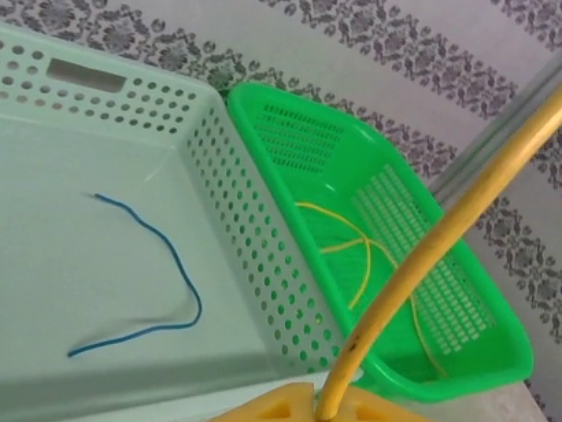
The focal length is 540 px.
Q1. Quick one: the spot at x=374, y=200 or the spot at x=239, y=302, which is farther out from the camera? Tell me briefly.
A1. The spot at x=374, y=200 lies farther out.

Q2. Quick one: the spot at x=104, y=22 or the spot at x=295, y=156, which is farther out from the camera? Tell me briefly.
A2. The spot at x=295, y=156 lies farther out.

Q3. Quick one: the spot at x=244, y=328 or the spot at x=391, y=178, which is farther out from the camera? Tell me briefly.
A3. The spot at x=391, y=178 lies farther out.

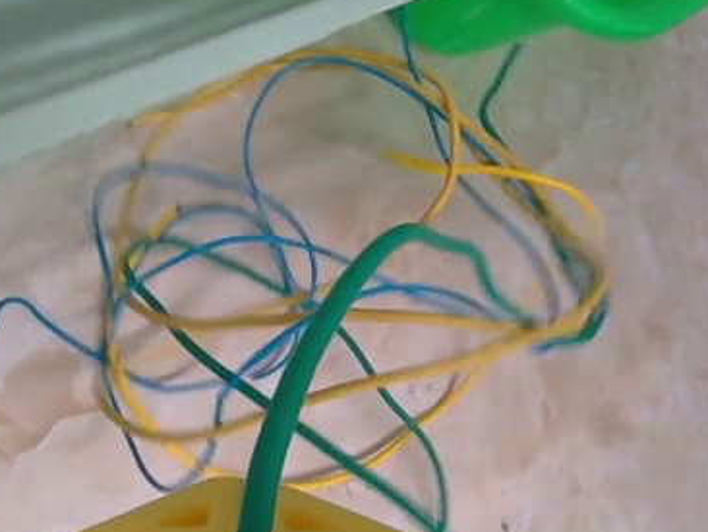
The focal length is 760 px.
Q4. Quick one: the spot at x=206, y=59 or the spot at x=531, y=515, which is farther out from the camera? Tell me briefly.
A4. The spot at x=531, y=515 lies farther out.

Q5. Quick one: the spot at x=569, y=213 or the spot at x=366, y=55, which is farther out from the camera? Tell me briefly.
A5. The spot at x=569, y=213 lies farther out.

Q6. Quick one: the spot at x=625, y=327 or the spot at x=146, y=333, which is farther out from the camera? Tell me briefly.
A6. The spot at x=625, y=327 lies farther out.

